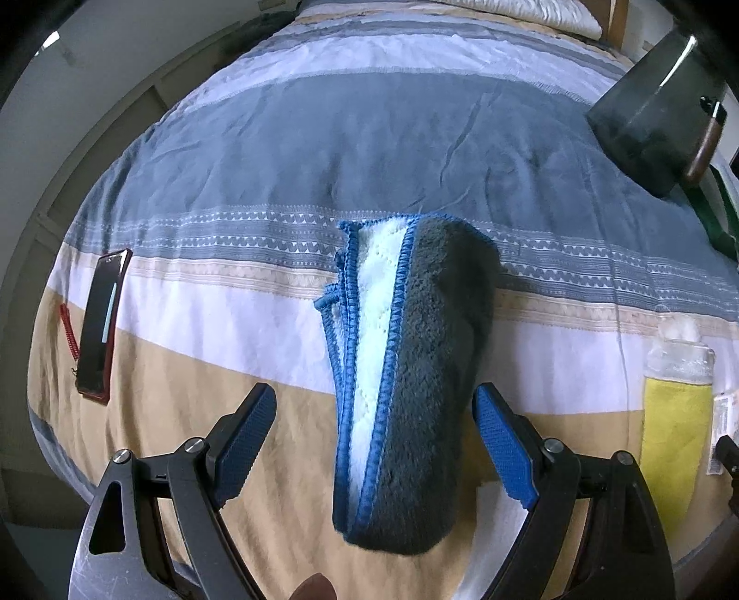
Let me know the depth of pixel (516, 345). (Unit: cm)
Roughly 15.3 centimetres from the viewpoint.
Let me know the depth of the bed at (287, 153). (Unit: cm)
Roughly 24.0 centimetres from the viewpoint.
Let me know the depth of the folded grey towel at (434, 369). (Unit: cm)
Roughly 10.8 centimetres from the viewpoint.
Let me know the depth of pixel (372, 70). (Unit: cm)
Roughly 30.8 centimetres from the viewpoint.
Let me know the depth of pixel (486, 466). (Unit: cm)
Roughly 13.0 centimetres from the viewpoint.
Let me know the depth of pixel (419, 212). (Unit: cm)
Roughly 19.2 centimetres from the viewpoint.
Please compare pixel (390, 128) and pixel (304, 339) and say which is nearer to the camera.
Pixel (304, 339), I think.
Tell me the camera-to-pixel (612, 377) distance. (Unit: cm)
13.5 centimetres from the camera.
